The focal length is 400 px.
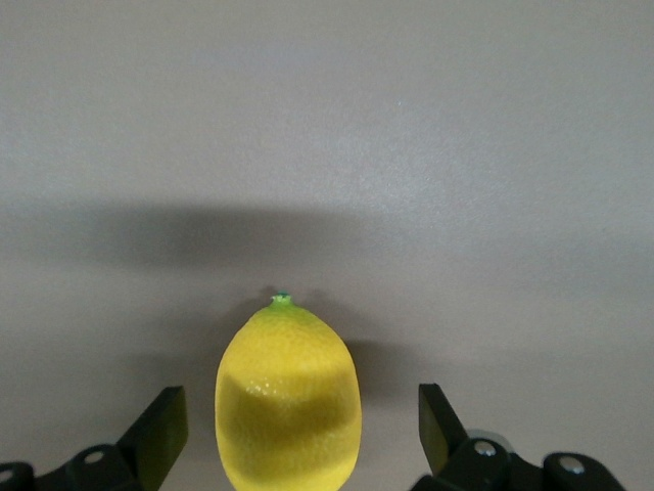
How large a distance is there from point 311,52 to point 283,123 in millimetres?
36

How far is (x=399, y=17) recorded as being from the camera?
19.0 centimetres

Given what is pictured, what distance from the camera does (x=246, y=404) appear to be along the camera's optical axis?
14.8 cm

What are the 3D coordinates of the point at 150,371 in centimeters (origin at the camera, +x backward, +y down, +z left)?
(-20.4, 6.5, 9.3)

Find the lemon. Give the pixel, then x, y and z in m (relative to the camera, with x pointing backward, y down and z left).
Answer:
(288, 395), at (-0.147, 0.055, 0.015)

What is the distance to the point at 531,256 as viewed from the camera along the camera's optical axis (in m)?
0.20

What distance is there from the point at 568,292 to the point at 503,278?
37mm

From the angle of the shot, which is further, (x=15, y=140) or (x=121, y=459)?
(x=15, y=140)

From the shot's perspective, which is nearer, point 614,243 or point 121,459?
point 121,459

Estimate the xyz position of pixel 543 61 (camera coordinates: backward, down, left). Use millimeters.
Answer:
(-194, -92, -106)

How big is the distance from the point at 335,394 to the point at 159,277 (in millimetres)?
107

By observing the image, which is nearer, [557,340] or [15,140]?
[15,140]

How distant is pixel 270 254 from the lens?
0.655 ft

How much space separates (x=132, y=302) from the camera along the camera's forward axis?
0.20 metres

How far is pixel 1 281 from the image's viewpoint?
196mm

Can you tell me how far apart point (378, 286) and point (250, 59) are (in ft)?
0.42

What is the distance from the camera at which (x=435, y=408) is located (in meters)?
0.13

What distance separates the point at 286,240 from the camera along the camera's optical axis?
0.20 meters
